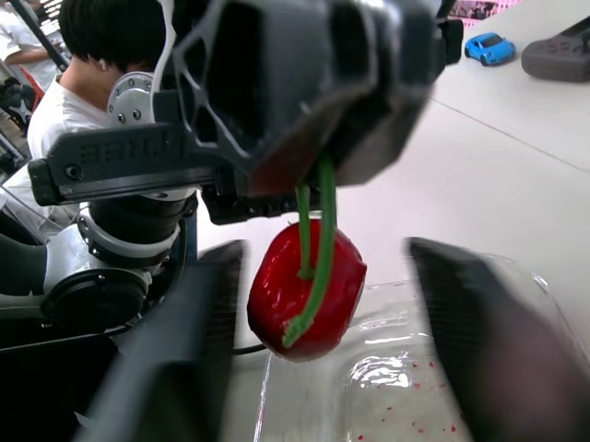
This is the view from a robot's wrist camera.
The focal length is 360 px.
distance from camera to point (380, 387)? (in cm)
About 25cm.
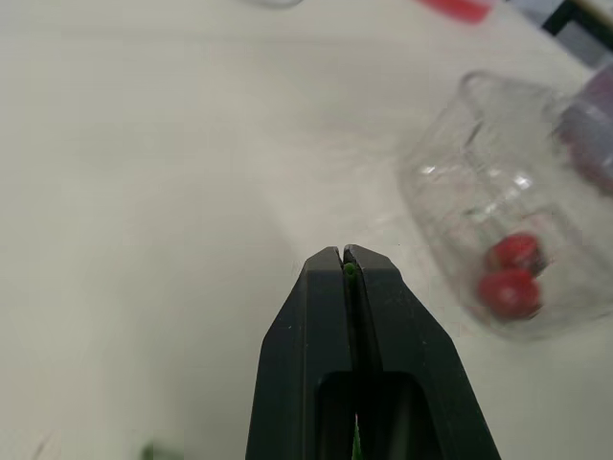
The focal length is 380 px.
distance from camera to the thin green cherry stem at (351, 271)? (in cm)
About 8cm.
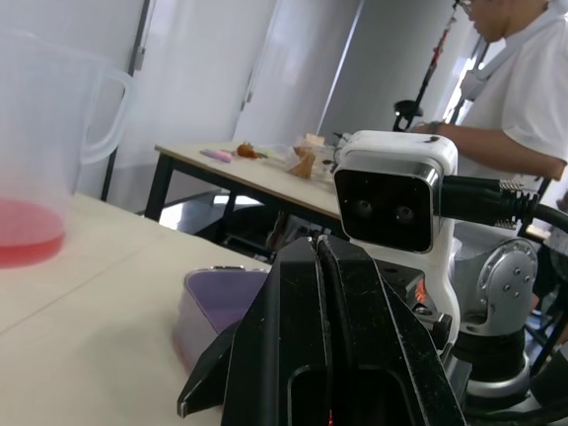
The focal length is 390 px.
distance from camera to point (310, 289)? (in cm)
About 7cm.
